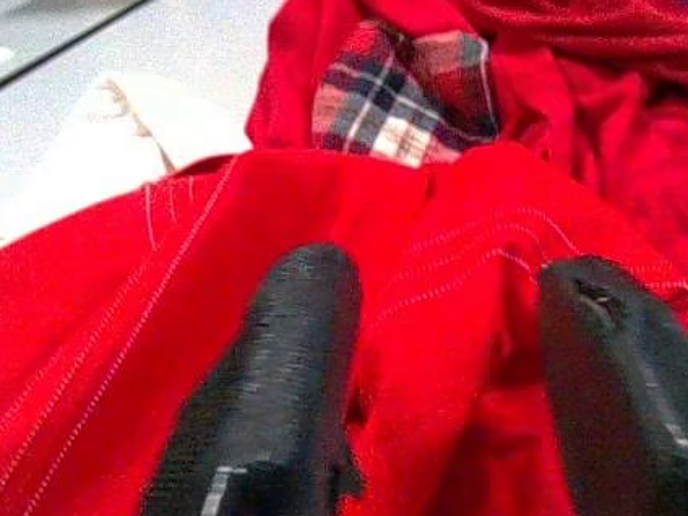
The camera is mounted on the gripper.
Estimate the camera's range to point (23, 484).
I'd say 12.7 centimetres.
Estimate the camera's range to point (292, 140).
I'd say 28.4 centimetres.
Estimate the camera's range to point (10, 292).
I'd say 19.0 centimetres.
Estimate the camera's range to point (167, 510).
I'd say 5.9 centimetres.
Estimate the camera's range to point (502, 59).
I'd say 25.7 centimetres.
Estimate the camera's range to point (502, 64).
I'd say 25.6 centimetres.
